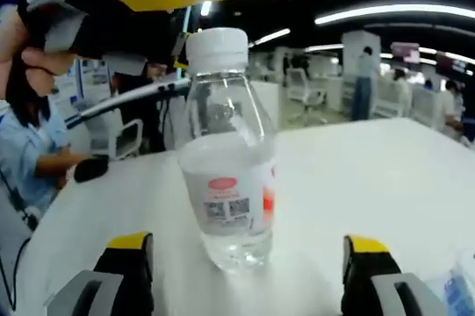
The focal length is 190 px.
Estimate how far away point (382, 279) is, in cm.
5.0
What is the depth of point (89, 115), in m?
0.286
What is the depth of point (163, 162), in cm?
34.6
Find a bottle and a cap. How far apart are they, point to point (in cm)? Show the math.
Bottle: at (226, 134), depth ≈ 8.4 cm
Cap: at (218, 48), depth ≈ 7.7 cm
Difference in the image plane ≈ 4.1 cm
Depth difference = 8.4 - 7.7 = 0.7 cm
Total distance = √(difference in the image plane² + depth difference²) = √(4.1² + 0.7²) = 4.2 cm
